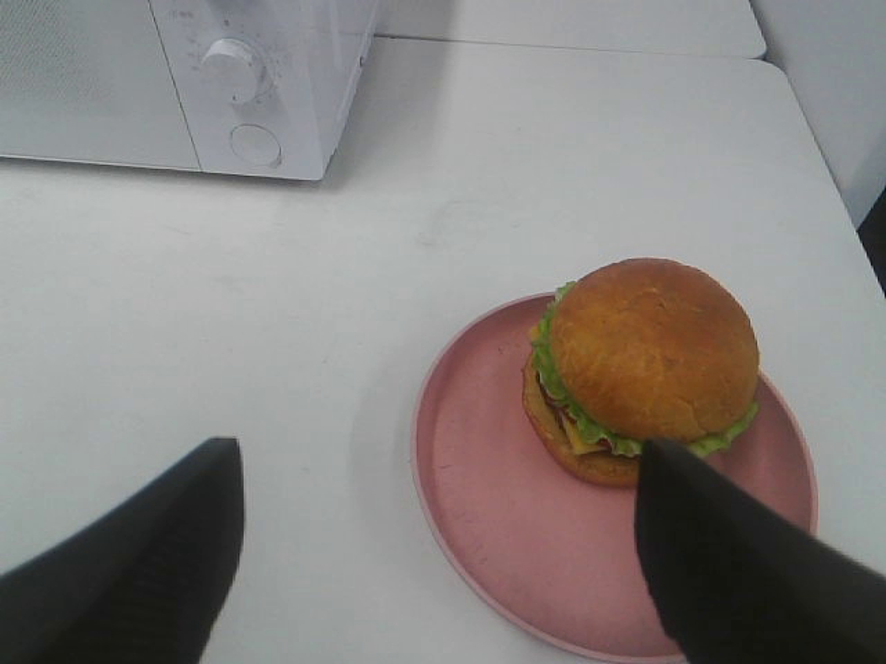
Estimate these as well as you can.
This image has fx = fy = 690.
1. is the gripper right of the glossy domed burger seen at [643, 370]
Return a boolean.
False
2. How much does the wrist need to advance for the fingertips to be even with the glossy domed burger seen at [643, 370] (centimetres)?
Something like 18.0 cm.
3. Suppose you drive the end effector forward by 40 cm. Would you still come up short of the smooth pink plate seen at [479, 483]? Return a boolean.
False
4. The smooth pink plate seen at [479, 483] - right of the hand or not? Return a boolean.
True
